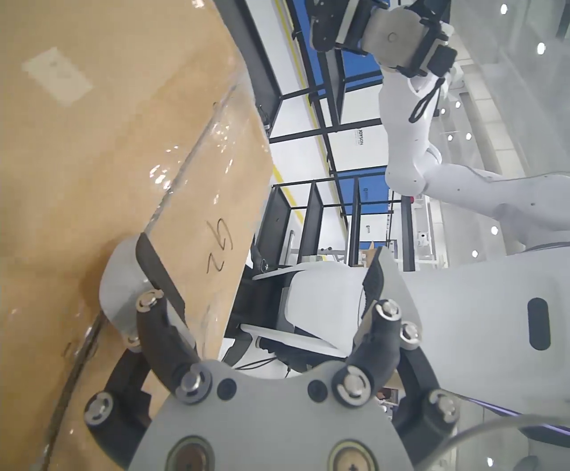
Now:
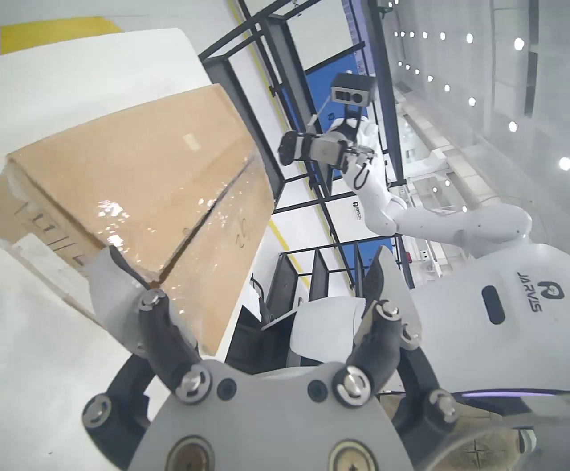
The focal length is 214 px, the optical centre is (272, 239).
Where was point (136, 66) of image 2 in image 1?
out of view
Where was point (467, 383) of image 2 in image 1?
[481, 393]
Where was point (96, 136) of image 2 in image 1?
out of view
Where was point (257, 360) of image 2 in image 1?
[249, 311]
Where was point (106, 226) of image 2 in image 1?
out of view
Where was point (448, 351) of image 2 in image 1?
[469, 359]
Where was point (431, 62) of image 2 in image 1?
out of view
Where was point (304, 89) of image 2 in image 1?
out of view
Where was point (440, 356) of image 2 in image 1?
[457, 361]
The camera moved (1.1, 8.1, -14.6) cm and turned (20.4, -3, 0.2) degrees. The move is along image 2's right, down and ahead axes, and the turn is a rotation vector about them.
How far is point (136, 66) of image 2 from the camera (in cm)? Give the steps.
Match in image 1: out of view, so can't triangulate
Depth ≈ 37.9 cm
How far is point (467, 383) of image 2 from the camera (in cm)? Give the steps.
Match in image 1: (481, 393)
Lens distortion: too large to triangulate
Depth ≈ 32.2 cm
